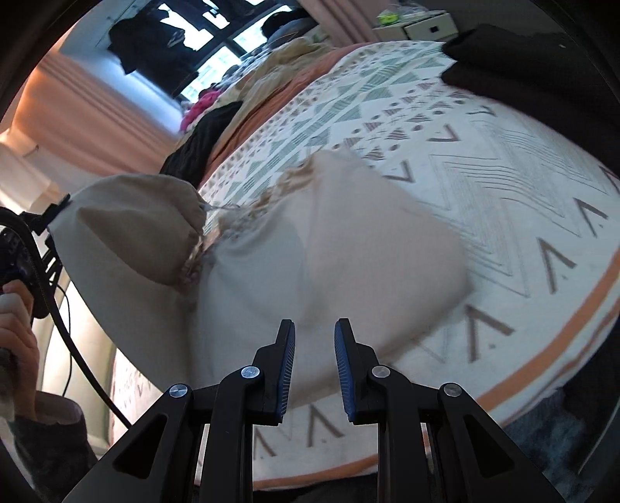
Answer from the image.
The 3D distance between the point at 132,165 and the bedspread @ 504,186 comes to 76.8 inches.
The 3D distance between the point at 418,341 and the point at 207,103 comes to 72.0 inches.
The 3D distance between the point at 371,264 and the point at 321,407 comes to 5.2 inches.
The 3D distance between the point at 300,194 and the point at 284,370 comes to 10.8 inches.
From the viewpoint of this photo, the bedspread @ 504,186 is 6.0 inches away.
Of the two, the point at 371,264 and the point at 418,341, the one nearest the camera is the point at 418,341.
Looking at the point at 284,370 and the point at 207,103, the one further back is the point at 207,103.
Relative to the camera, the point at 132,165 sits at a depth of 48.9 inches.
